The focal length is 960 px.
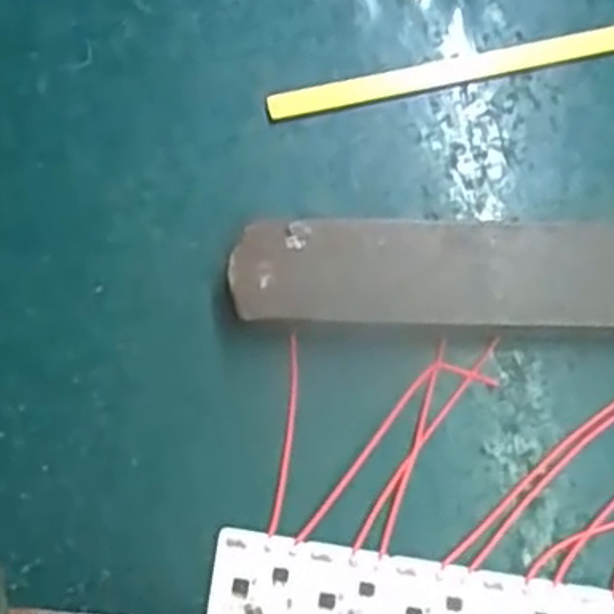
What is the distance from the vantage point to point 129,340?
0.31 m

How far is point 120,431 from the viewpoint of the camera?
0.30 metres

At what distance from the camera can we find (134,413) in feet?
0.99

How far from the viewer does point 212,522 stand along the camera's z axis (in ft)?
0.97

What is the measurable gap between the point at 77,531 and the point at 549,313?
0.16 meters

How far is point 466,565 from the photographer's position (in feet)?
0.97

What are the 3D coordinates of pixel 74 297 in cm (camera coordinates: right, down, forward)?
(-7.7, -0.3, 31.1)

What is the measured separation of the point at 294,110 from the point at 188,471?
0.13m

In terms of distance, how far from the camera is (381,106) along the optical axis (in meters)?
0.33

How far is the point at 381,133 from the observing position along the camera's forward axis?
0.33m

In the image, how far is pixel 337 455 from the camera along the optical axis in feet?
0.99

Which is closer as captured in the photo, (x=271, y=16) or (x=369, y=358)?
(x=369, y=358)

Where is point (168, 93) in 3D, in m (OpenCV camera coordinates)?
(-0.049, -0.075, 0.329)

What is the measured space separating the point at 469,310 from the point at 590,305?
37mm

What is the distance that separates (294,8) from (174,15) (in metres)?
0.04

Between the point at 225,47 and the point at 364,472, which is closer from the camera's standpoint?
the point at 364,472

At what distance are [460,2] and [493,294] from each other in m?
0.12

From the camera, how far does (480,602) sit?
11.56 inches

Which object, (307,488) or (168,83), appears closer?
(307,488)

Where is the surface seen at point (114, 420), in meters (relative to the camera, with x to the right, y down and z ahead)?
(-0.061, 0.035, 0.301)

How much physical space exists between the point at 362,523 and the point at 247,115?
14.0cm
